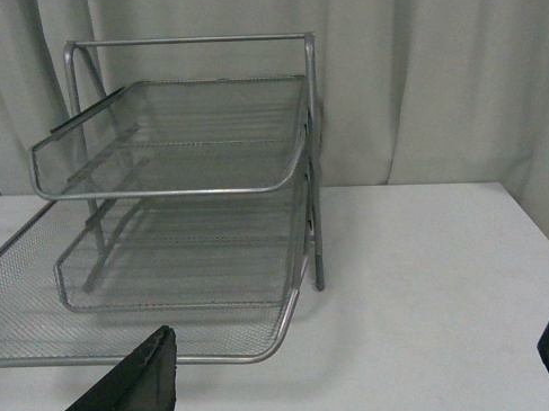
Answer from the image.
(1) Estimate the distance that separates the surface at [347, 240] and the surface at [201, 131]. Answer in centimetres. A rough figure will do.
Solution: 28 cm
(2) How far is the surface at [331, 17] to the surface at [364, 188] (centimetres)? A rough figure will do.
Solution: 27 cm
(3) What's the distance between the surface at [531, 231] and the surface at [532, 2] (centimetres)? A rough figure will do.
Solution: 31 cm
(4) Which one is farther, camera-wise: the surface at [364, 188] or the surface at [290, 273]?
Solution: the surface at [364, 188]
